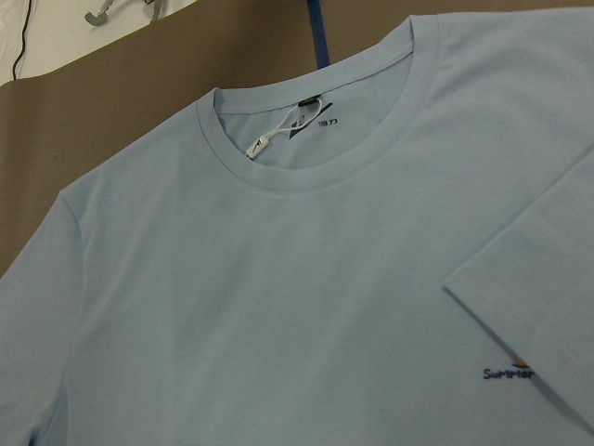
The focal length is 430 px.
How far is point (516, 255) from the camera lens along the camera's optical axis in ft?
0.77

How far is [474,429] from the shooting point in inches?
8.60

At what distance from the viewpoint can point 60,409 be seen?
12.60 inches

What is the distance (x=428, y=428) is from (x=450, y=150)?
0.16 metres

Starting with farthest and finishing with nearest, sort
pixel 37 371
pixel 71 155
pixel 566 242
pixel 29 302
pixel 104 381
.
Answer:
pixel 71 155 → pixel 29 302 → pixel 37 371 → pixel 104 381 → pixel 566 242

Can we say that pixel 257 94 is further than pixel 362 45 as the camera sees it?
Yes

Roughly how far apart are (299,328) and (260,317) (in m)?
0.03

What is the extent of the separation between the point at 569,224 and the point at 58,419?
1.202ft

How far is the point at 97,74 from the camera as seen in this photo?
1.428ft

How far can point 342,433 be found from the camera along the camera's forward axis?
24.2 centimetres

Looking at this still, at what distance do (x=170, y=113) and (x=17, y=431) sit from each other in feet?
0.92

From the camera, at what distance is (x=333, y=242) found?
28.0 cm

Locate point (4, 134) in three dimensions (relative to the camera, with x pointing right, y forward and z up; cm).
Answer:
(-32.0, 46.5, 9.5)

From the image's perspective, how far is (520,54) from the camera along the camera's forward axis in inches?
10.79

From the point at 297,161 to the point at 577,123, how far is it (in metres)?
0.17

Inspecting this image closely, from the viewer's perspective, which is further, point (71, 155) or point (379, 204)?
point (71, 155)

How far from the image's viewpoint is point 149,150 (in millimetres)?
372

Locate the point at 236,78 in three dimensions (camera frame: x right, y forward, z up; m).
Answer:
(-0.052, 0.362, 0.121)

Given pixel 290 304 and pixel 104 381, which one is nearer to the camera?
pixel 290 304

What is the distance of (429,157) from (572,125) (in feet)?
0.27

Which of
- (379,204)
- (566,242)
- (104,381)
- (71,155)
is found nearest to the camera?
(566,242)

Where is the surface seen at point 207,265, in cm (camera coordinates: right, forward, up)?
(-6.6, 31.2, -3.2)

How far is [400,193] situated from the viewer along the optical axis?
0.899 ft
